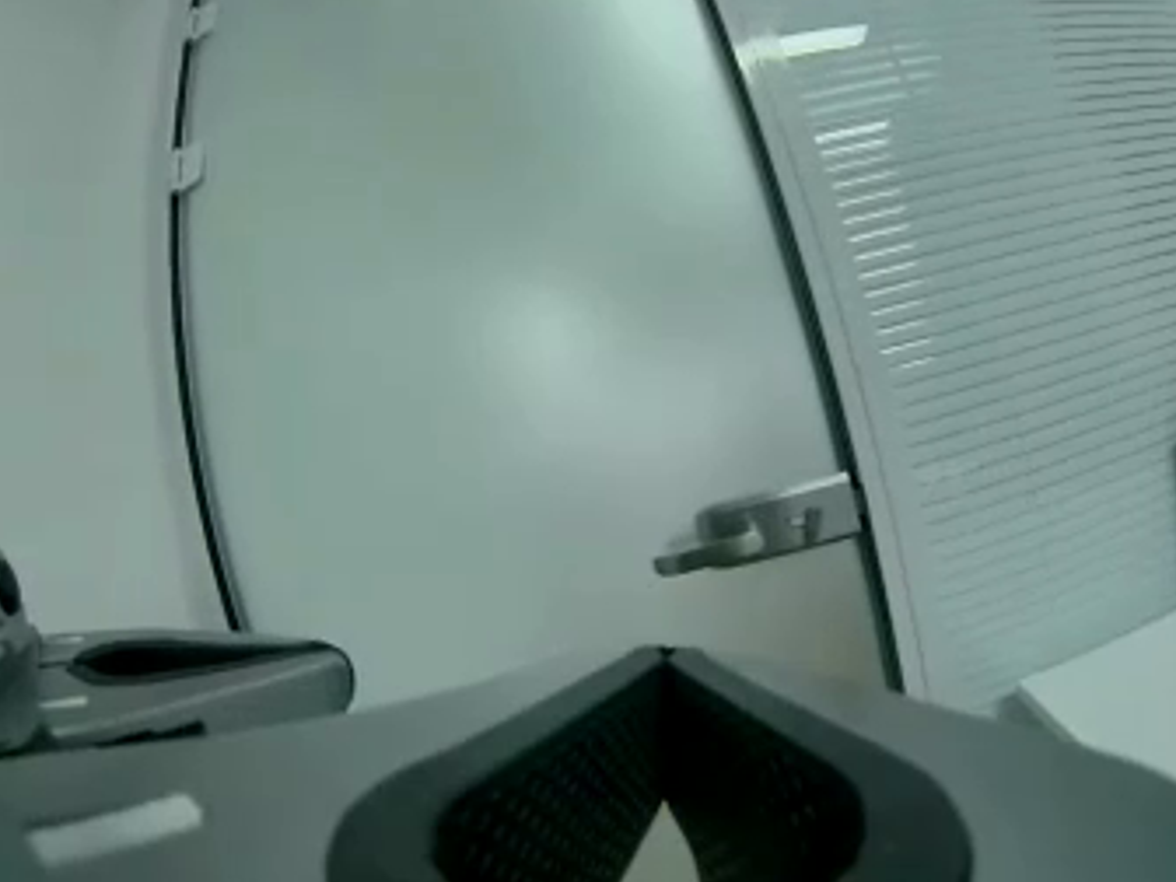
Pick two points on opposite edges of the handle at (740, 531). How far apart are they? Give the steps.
True size ≈ 21.3 cm
Opposite edges: (661, 551), (855, 504)
Apparent size = √((855 − 661)² + (551 − 504)²) = 200 px
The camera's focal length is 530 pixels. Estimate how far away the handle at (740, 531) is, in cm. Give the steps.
Distance = focal length × true size ÷ apparent size = 530 × 21.3 ÷ 200 = 56.4 cm
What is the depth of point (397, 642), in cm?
58.6
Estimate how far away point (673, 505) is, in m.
0.564
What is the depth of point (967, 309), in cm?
53.6
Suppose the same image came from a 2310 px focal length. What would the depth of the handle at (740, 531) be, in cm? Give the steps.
Distance = focal length × true size ÷ apparent size = 2310 × 21.3 ÷ 200 = 246.0 cm
